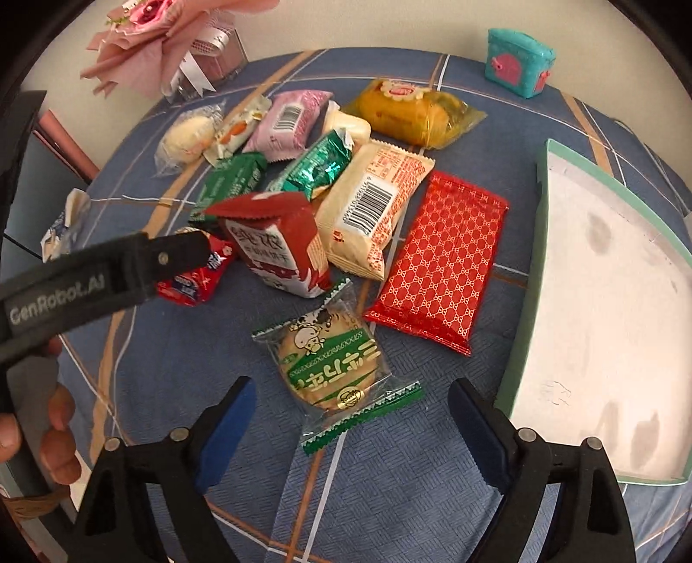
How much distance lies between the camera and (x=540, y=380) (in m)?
0.123

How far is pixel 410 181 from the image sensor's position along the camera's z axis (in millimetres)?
155

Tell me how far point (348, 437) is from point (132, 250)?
0.440ft

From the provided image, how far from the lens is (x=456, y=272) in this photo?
14.2cm

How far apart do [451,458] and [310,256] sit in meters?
0.132

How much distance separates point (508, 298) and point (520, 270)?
23 mm

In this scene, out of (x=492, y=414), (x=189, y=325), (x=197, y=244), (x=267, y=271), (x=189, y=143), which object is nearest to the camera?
(x=492, y=414)

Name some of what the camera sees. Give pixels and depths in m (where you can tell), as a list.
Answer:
- dark red box (277, 243): 0.110 m
- clear vase (225, 60)
- teal toy box (519, 61)
- red patterned bar (437, 260): 0.145 m
- cream barcode packet (372, 208): 0.140 m
- green-and-clear biscuit packet (333, 368)

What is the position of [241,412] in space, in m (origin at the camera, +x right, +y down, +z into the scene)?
(-0.041, 0.040, 0.089)

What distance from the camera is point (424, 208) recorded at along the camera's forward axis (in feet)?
0.519

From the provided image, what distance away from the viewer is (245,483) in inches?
5.05

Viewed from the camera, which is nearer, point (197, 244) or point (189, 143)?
point (197, 244)

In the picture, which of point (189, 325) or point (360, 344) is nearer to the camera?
point (360, 344)

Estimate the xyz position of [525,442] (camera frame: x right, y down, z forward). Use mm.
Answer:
(55, 43, 62)

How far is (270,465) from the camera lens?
13.1 cm

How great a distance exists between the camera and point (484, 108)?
0.640ft

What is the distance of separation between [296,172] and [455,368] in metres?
0.140

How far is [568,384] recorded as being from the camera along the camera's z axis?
0.119 meters
